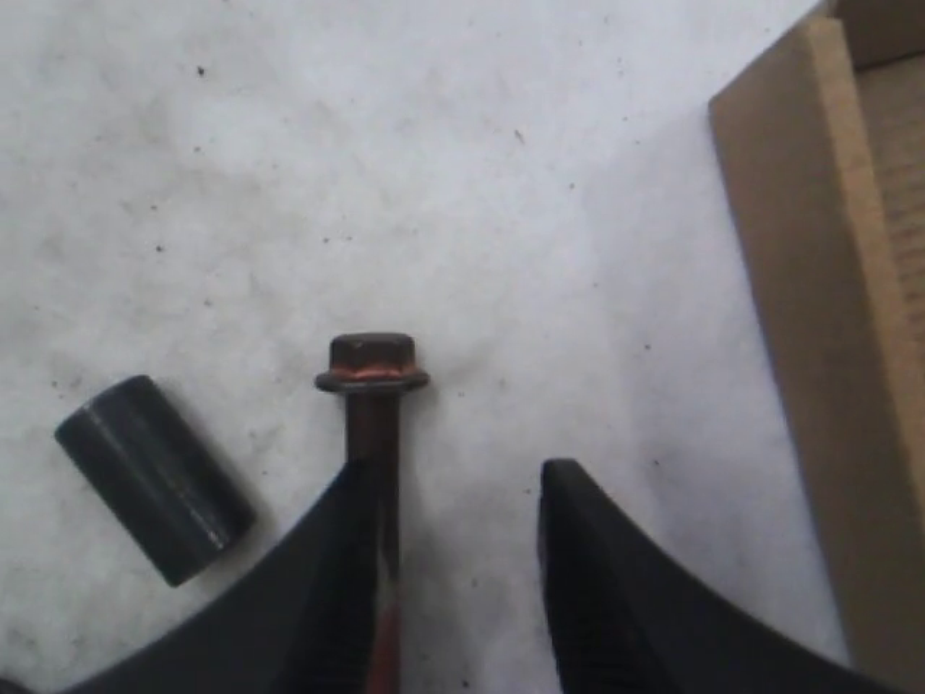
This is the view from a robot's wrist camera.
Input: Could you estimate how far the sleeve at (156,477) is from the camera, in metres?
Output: Approximately 0.118 metres.
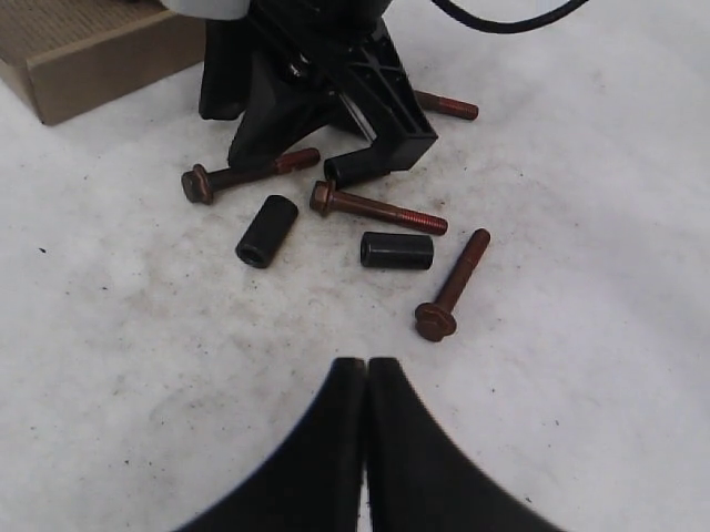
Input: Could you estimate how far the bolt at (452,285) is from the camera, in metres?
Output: Approximately 0.269 metres.
